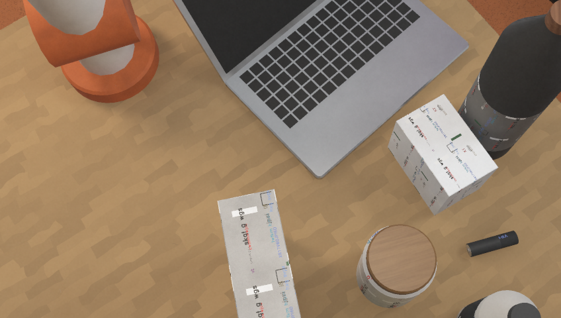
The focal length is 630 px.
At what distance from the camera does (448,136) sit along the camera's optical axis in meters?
0.80

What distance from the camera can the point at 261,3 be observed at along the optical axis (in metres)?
0.91

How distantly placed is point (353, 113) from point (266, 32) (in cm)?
17.5

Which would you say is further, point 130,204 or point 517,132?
point 130,204

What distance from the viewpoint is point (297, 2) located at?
0.94 meters

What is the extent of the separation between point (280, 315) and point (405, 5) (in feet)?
1.80

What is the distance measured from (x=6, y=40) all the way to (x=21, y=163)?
0.685 feet

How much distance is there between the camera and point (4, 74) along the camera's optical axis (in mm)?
964

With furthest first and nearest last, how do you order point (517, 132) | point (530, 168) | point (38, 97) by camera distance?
1. point (38, 97)
2. point (530, 168)
3. point (517, 132)

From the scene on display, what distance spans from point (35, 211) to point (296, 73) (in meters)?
0.42

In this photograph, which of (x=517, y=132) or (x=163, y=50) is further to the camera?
(x=163, y=50)

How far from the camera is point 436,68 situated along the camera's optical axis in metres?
0.92

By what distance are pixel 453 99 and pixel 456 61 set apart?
60 millimetres

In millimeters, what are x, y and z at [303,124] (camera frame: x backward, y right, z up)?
(-903, 32, 49)

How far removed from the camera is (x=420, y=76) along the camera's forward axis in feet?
3.01

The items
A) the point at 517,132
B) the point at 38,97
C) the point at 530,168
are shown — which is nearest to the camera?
the point at 517,132

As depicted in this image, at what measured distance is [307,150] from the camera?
890 millimetres

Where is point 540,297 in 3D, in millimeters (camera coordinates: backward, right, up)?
(-823, 337, -180)

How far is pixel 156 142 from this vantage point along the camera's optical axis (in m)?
0.92

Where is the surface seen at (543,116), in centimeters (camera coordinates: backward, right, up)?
(-90.3, 37.4, 6.1)

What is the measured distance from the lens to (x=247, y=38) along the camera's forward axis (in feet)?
3.01

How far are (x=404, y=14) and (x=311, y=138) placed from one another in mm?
242

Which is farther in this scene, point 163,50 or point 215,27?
point 163,50
